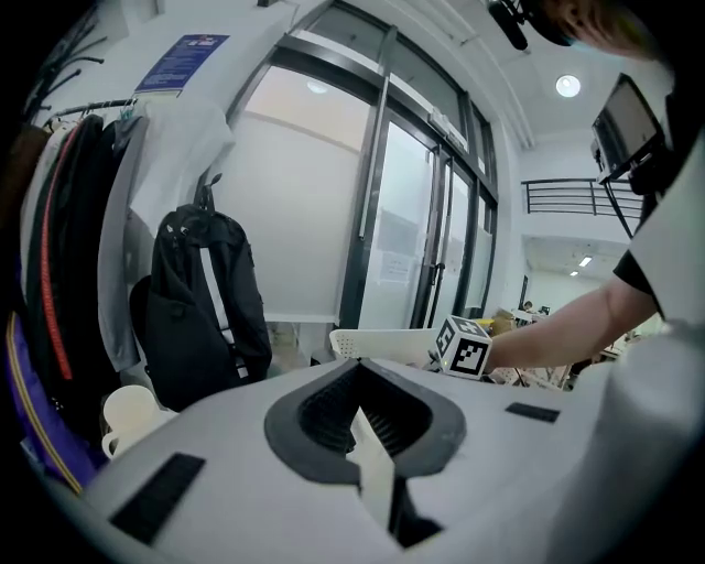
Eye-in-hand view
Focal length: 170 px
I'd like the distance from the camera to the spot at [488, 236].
I'd say 7.5 ft.

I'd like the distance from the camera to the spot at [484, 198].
I'd say 6.9 ft.

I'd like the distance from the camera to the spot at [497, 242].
I'd say 7.5 ft.

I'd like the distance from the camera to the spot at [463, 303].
I'd say 6.3 ft.

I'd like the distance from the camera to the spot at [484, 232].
I'd say 7.1 ft.

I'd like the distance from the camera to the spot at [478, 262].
I'd say 7.1 ft.

